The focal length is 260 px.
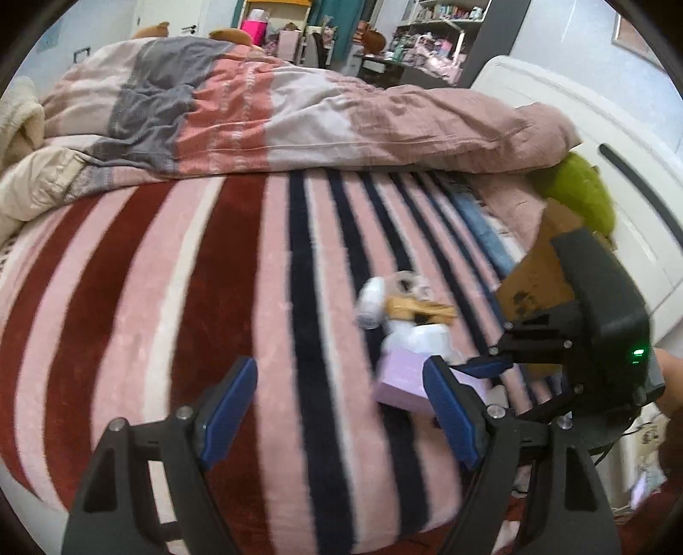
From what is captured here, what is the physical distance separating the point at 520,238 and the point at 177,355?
25.49 inches

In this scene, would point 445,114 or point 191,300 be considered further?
point 445,114

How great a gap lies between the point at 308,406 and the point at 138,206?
0.34 meters

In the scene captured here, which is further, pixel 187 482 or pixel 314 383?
pixel 314 383

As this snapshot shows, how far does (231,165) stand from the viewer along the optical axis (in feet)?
1.20

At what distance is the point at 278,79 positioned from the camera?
1.182 ft

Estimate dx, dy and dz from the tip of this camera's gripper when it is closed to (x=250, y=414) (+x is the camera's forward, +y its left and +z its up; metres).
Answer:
(0.046, 0.069, -0.062)

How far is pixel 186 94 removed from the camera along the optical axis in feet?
0.98

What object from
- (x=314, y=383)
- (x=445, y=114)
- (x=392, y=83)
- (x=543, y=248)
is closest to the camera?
(x=314, y=383)

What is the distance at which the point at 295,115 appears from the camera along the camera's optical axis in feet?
1.21

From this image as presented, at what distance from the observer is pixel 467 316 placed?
0.31 m

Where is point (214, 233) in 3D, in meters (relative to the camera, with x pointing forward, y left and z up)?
(0.284, 0.152, 0.067)

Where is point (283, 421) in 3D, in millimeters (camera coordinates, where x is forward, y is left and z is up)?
(181, 44, -102)

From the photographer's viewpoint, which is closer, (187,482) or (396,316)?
(187,482)

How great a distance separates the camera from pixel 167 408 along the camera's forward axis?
156 millimetres

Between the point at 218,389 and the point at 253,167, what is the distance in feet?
1.28

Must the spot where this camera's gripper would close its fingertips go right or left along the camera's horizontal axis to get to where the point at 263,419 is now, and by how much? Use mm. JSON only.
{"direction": "left", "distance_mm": 59}

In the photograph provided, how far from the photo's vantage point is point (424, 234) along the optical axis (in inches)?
15.76

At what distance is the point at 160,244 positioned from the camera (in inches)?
9.80

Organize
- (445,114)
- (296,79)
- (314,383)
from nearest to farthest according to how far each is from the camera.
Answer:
(314,383) → (296,79) → (445,114)

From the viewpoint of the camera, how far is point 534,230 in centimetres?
45.8

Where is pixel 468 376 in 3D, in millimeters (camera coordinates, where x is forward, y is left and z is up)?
(191, -106, -73)

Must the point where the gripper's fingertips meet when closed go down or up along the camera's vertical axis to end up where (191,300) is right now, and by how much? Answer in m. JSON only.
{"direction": "up", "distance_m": 0.024}

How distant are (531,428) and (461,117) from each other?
1.973 feet

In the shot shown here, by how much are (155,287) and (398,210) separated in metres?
0.38

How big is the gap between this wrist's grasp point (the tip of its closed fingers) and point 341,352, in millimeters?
108

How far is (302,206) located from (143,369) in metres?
0.29
